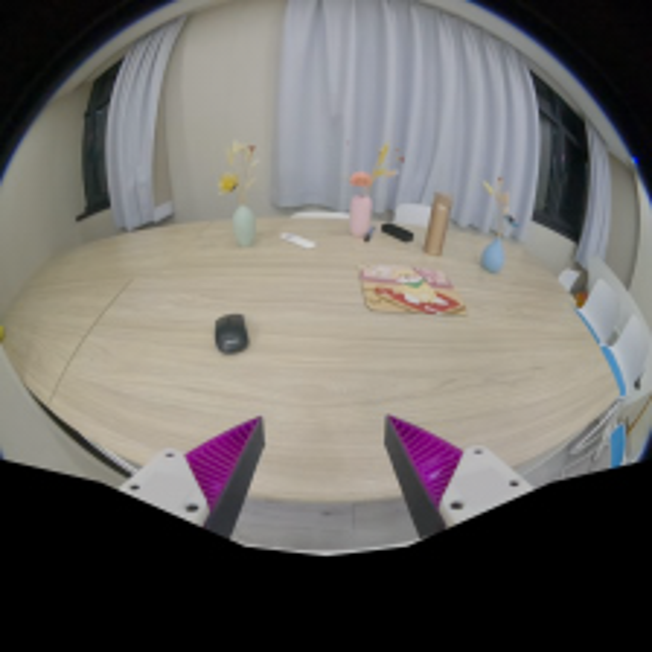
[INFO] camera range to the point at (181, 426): 30.3cm.
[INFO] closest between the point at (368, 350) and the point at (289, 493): The point at (289, 493).
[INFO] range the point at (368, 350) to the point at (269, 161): 124.6cm.
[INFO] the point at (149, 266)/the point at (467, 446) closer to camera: The point at (467, 446).
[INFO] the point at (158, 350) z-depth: 40.7cm.
